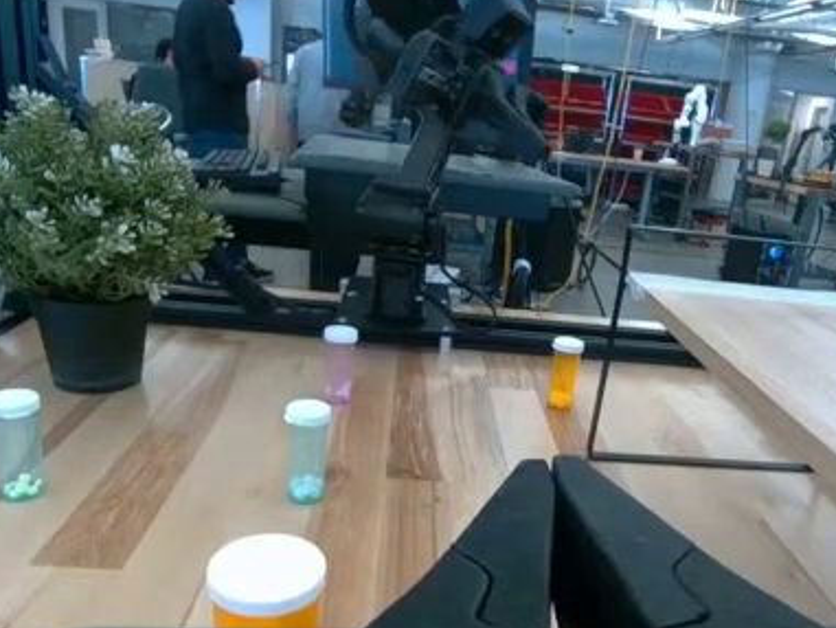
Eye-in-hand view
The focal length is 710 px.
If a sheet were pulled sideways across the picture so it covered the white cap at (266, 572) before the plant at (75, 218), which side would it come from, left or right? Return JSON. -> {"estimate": "right"}
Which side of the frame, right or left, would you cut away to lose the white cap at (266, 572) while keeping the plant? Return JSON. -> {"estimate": "right"}
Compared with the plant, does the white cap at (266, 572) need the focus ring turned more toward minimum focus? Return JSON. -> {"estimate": "yes"}
